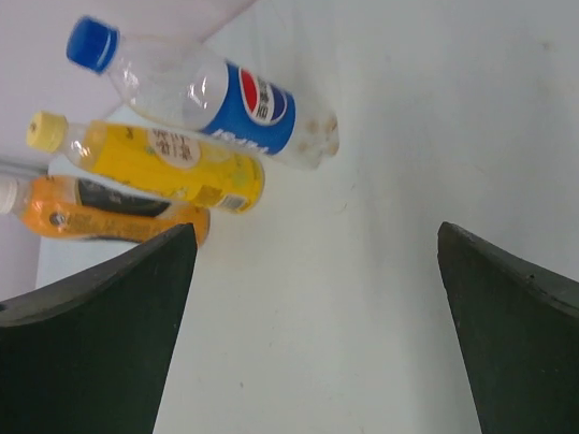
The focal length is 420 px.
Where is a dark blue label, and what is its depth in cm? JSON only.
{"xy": [255, 117], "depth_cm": 32.5}
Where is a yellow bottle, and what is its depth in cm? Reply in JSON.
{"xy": [167, 164], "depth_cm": 37.3}
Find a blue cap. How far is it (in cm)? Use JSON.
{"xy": [92, 42], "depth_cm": 24.9}
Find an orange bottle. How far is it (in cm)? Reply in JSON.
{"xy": [59, 207], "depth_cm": 38.1}
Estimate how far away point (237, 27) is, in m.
0.556
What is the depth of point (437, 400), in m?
0.305
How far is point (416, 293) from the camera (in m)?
0.332
